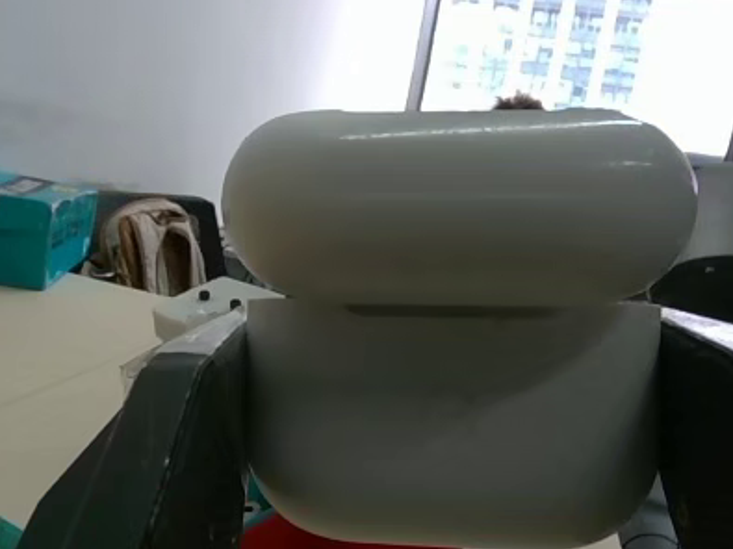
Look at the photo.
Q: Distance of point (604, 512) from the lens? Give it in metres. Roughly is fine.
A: around 0.08 metres
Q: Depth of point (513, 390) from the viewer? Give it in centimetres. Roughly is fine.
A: around 9 centimetres
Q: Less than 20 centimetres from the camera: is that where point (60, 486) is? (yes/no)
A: yes
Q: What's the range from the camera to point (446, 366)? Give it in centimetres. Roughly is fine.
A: around 9 centimetres
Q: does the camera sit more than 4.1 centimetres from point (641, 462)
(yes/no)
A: yes
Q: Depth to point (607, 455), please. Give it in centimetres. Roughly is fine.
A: around 8 centimetres
